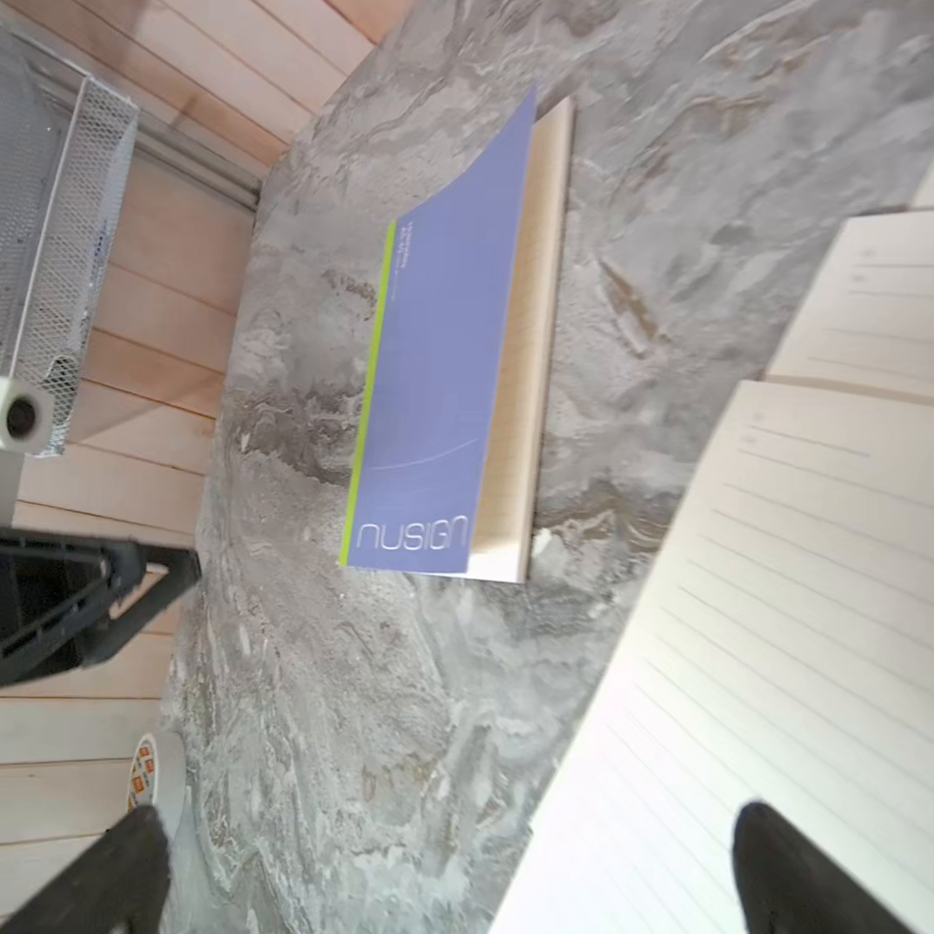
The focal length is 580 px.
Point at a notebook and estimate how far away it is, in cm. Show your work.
Position in the image: (466, 295)
Opposite edges: (433, 573), (476, 159)
Apparent size = √((476 - 433)² + (573 - 159)²) = 416 px
Physical size ≈ 22.1 cm
Distance from the camera = focal length · physical size / apparent size = 580 · 22.1 / 416 = 30.8 cm
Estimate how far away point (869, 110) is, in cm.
17.6
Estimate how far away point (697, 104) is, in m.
0.226
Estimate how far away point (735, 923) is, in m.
0.163
